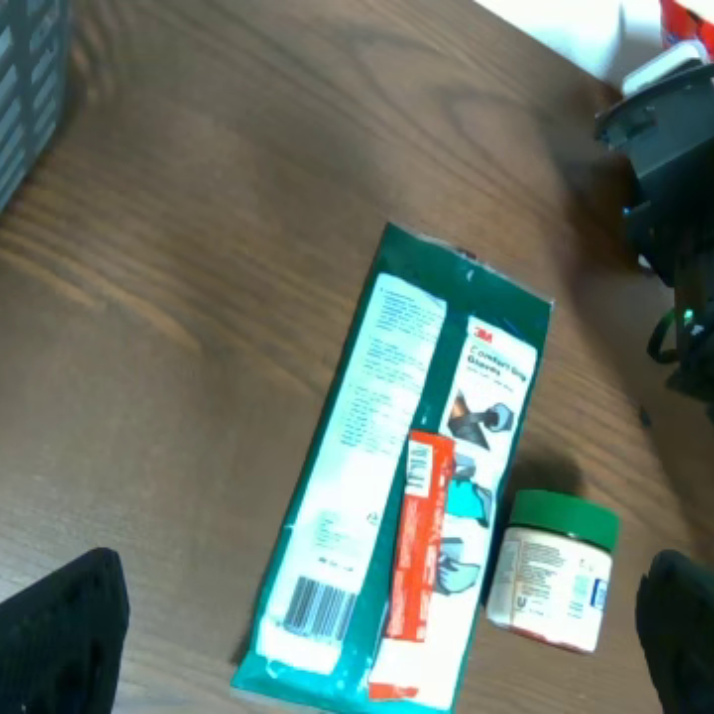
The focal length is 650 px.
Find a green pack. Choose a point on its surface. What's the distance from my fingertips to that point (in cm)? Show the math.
Where the fingertips would meet: at (371, 585), depth ≈ 9.5 cm
Green pack: at (449, 328), depth ≈ 43.4 cm
Ahead = object depth - fingertip depth = 43.4 - 9.5 = 33.9 cm
Right of the fingertips ≈ 4.9 cm
Down from the fingertips ≈ -5.3 cm
Straight-line distance = √(ahead² + right² + down²) = √(33.9² + 4.9² + (-5.3)²) = 34.7 cm
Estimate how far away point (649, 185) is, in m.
0.354
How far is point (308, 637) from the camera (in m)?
0.363
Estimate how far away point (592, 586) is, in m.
0.373
